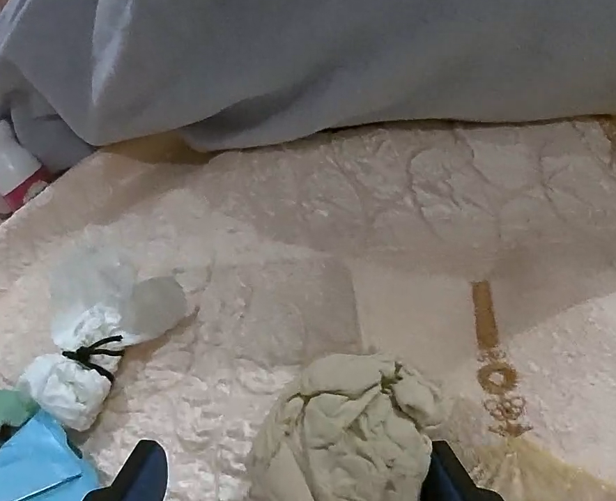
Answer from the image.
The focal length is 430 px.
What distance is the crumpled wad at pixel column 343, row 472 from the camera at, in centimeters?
8.6 cm.
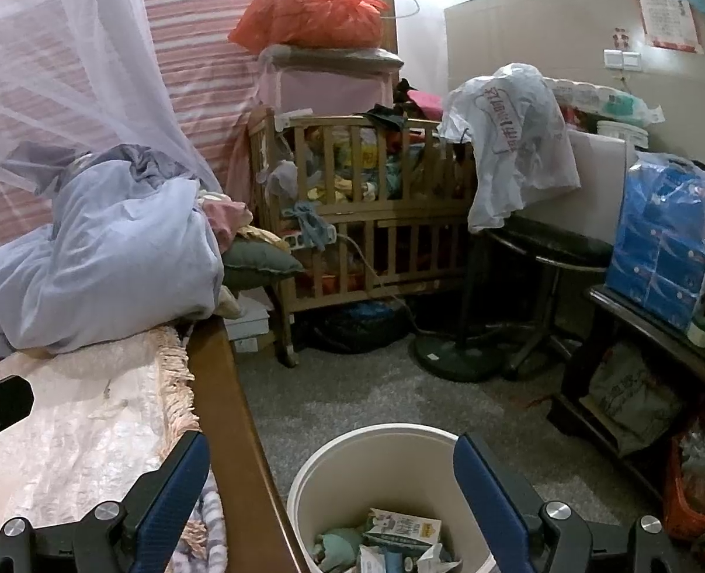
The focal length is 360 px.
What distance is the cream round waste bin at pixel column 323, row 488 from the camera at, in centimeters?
42.7 cm.
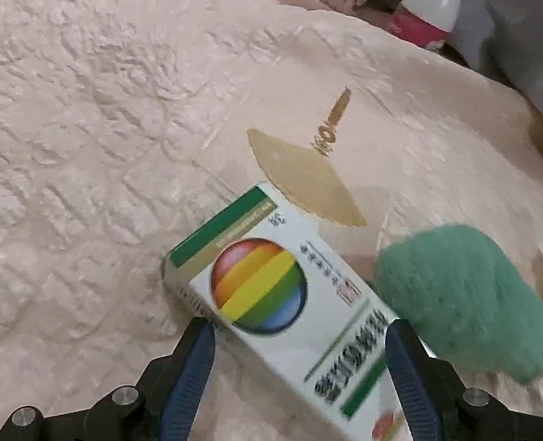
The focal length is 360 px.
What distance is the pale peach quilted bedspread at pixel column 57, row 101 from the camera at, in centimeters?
15.2 cm.
